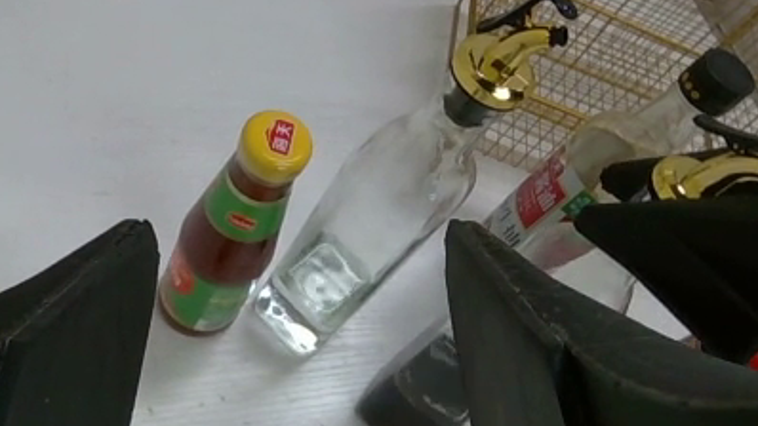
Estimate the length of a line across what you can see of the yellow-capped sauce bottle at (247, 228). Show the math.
Real span ~ 4.4 cm
Endpoints: (197, 203), (275, 242)
Apparent span = sqrt((275 - 197)**2 + (242 - 203)**2) = 87 px
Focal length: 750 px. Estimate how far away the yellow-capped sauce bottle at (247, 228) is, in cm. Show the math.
Distance = focal length * real span / apparent span = 750 * 4.4 / 87 = 37.9 cm
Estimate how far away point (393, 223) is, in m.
0.366
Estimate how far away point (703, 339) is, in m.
0.283
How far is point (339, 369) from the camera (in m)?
0.486
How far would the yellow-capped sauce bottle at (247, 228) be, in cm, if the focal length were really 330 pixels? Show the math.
Distance = focal length * real span / apparent span = 330 * 4.4 / 87 = 16.7 cm
